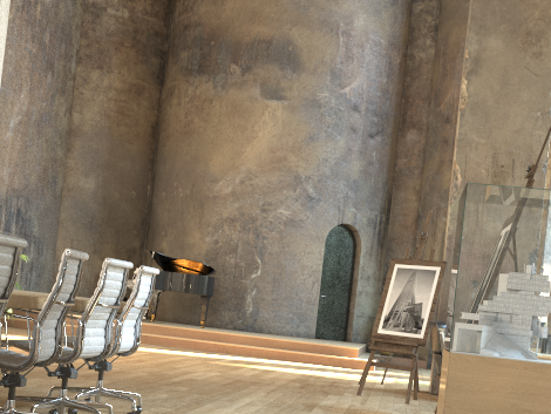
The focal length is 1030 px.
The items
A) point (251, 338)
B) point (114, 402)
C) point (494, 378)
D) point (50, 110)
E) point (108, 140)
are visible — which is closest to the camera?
point (494, 378)

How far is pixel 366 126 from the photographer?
2051cm

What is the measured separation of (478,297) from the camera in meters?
59.7

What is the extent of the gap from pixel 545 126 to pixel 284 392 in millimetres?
4904

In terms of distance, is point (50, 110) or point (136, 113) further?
point (136, 113)

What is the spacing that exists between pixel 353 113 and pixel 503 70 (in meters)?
7.45

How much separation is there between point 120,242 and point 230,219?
275cm

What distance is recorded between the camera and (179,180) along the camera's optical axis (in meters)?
20.6

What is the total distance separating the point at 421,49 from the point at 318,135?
3318 mm

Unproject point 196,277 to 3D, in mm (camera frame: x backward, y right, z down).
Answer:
(-18324, -1417, 1260)

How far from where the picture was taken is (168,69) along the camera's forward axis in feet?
71.4

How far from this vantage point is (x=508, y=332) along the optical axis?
29598 millimetres

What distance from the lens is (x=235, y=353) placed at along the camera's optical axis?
55.7 feet

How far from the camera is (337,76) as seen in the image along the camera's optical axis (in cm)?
2017

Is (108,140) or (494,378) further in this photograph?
(108,140)

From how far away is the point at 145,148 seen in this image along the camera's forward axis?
854 inches

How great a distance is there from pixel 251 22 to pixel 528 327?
41.1ft

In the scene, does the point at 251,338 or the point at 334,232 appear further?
the point at 334,232

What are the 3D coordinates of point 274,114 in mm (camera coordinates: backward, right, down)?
(-19907, -24, -1758)

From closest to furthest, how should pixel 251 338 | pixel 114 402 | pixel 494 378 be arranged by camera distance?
1. pixel 494 378
2. pixel 114 402
3. pixel 251 338

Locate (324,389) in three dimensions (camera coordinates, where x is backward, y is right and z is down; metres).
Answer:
(-11.37, 0.54, 2.03)

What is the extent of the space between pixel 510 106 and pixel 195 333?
23.1 feet

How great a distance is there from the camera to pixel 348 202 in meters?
20.2
